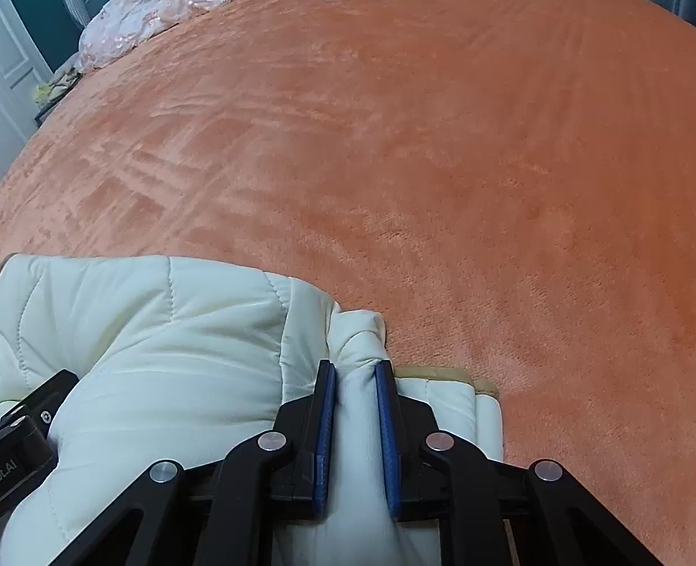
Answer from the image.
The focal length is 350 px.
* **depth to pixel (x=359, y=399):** 11cm
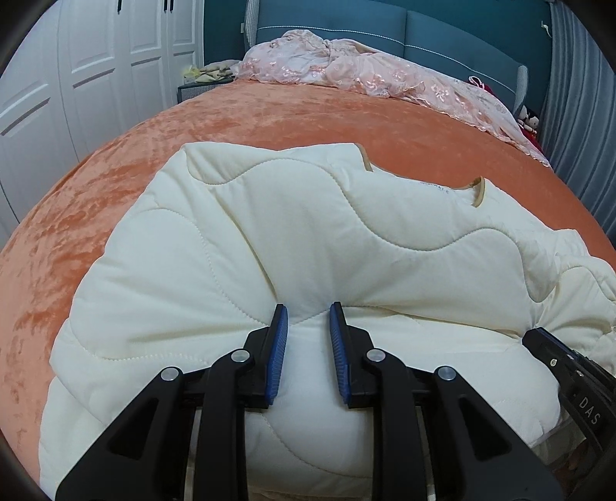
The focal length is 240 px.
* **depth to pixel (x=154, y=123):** 39cm
